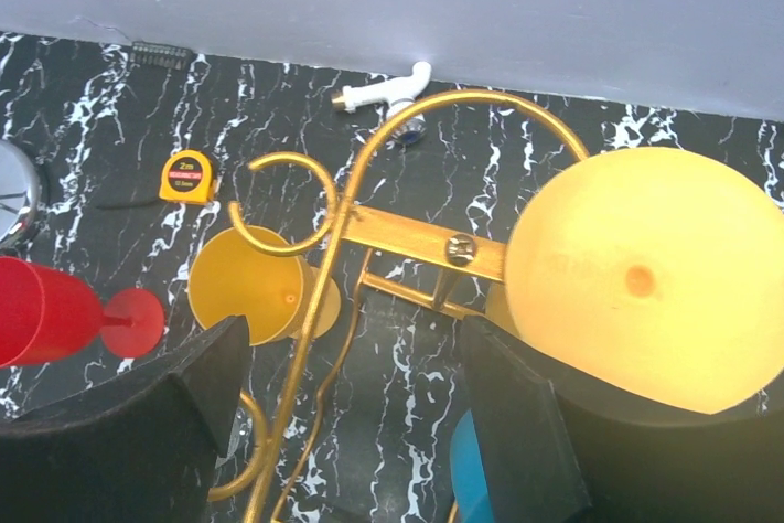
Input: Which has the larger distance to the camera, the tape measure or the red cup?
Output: the tape measure
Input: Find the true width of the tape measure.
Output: 6 cm
